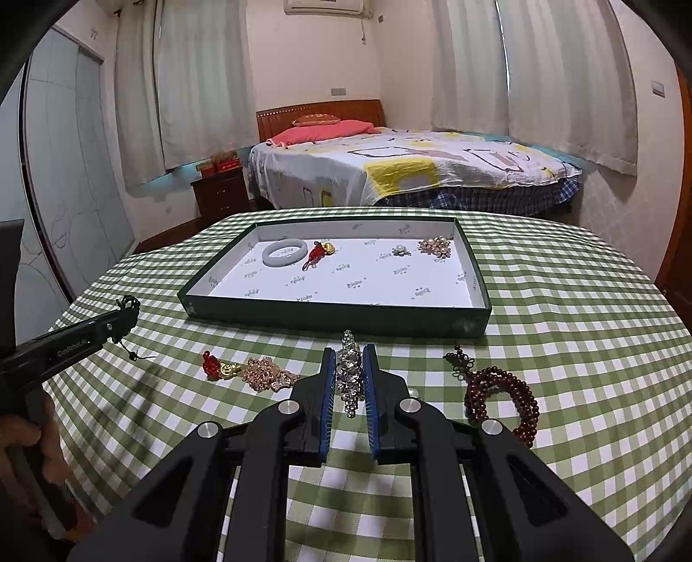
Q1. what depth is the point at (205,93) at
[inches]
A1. Approximately 62.9 in

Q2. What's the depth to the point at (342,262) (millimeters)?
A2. Approximately 346 mm

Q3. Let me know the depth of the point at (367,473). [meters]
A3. Approximately 0.135 m

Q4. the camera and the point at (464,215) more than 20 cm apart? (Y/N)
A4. Y

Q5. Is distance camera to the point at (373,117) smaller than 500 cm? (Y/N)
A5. Y

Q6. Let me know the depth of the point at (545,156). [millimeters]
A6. Approximately 1041 mm

